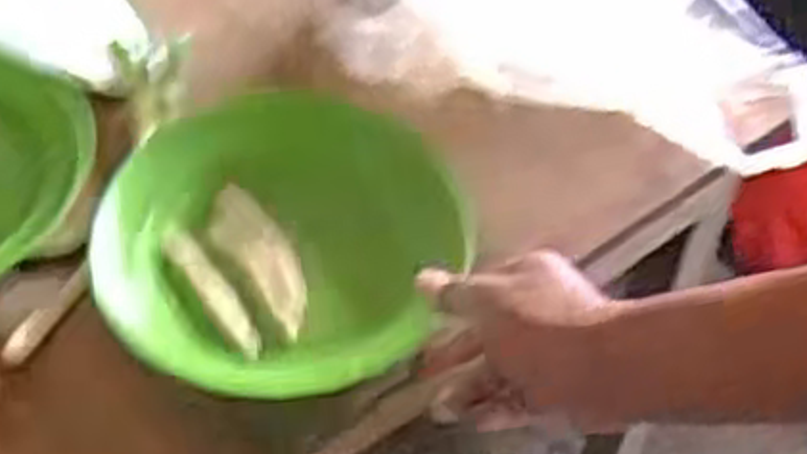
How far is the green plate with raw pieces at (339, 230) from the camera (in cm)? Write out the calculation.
Opposite edges: (87, 245), (473, 245)
Actual span: about 22.8 cm
Span in pixels = 473 - 87 = 386 px
Focal length: about 1360 px
Depth = focal length * actual span / span in pixels = 1360 * 22.8 / 386 = 80.3 cm
